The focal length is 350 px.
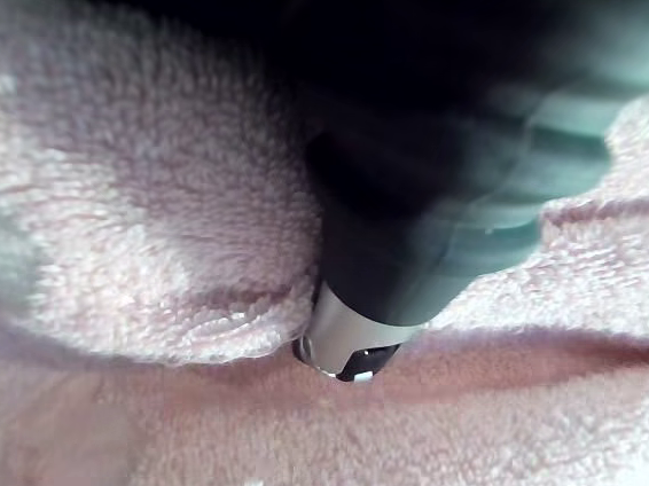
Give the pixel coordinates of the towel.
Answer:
(116, 191)

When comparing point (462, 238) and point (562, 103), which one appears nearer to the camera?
point (562, 103)

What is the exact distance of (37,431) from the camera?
0.472 ft

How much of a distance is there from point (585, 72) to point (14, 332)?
0.686ft

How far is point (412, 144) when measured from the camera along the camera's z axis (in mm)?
75

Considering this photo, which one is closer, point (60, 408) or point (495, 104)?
point (495, 104)

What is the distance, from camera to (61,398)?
14.3 cm

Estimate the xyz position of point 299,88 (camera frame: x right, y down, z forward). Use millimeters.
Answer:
(-7, -41, 93)

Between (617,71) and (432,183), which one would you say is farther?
(432,183)

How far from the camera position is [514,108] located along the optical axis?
0.065m

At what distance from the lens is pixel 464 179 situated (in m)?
0.078

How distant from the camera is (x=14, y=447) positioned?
0.489 ft

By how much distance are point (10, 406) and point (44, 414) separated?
1.8 centimetres

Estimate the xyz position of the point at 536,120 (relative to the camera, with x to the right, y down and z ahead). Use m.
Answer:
(0.041, -0.024, 0.068)

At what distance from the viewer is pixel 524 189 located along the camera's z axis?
0.258 ft

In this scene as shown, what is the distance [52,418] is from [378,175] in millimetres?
167

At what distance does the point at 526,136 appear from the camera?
70 millimetres

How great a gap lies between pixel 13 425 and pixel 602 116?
230mm
